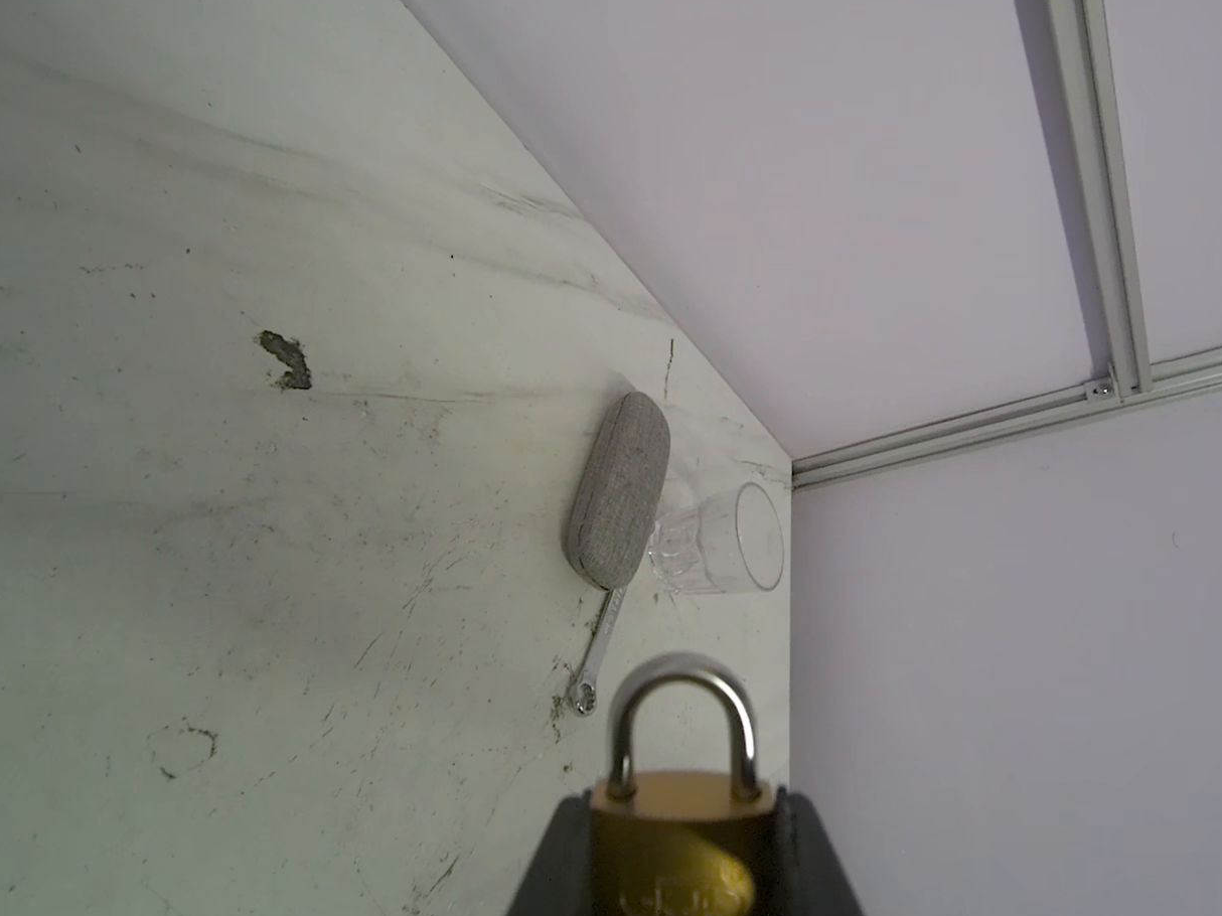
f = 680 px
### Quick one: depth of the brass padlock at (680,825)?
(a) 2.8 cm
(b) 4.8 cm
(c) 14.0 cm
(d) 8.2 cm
(d)

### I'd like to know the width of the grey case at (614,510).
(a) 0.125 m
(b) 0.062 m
(b)

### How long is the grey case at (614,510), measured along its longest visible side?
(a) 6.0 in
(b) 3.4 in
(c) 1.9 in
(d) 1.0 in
(a)

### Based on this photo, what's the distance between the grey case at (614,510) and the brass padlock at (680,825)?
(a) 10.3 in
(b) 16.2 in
(b)

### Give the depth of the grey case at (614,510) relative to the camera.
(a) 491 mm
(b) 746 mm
(a)

